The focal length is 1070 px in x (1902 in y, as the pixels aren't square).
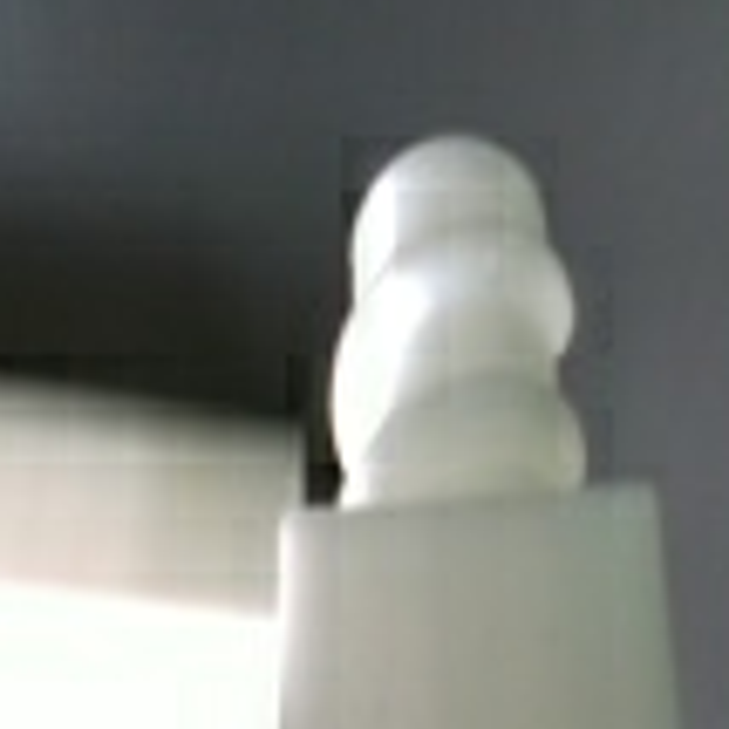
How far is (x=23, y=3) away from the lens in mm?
171

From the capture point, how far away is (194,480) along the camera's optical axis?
0.189 m

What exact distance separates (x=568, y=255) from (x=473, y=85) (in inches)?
1.07

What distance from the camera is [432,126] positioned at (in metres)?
0.183

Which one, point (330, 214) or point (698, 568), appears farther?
point (698, 568)

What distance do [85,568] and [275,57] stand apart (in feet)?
0.185

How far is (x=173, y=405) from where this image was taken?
7.74 inches

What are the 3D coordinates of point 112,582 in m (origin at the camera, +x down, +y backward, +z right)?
(0.020, -0.178, -0.041)

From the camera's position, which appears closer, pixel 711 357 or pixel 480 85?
pixel 480 85

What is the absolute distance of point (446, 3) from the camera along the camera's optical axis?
0.577 feet

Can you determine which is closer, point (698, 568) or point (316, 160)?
point (316, 160)

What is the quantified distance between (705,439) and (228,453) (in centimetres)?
9.3

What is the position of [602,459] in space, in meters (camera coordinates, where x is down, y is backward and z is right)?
(0.011, -0.209, 0.047)

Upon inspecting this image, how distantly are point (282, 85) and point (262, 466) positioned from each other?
0.128 feet

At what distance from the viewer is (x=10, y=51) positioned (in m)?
0.173

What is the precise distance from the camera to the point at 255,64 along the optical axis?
0.177m

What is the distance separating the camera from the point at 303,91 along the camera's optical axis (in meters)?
0.179

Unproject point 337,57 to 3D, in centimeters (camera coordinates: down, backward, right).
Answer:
(-2.8, -17.8, -0.4)

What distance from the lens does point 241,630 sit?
185mm
